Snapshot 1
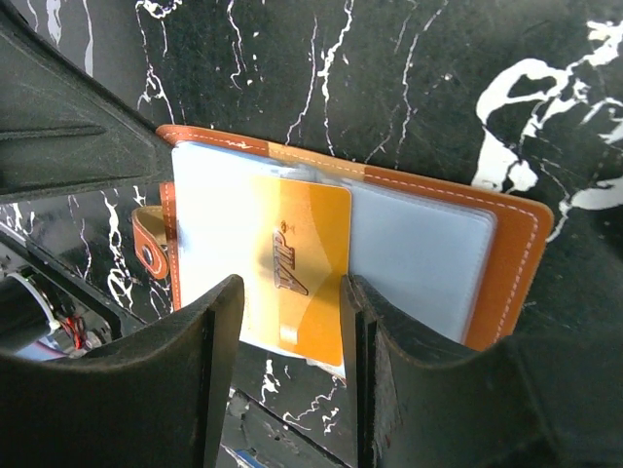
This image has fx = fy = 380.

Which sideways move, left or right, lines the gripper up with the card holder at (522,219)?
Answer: Right
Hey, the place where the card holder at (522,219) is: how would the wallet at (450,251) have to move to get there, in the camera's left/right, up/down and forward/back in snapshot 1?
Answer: 17 mm right, then 10 mm up, then 11 mm back
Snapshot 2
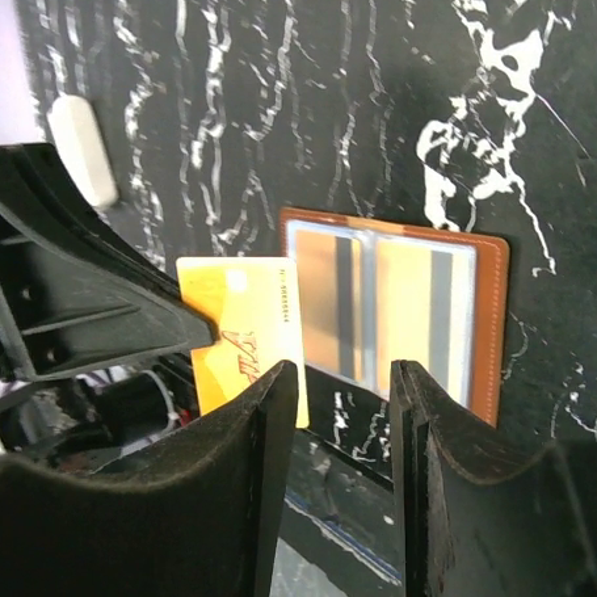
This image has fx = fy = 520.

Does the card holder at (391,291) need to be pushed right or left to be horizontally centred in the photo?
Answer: Left
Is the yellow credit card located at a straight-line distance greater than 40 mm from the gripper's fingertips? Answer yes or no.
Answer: Yes
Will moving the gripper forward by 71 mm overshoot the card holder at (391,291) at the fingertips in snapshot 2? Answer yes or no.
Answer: No
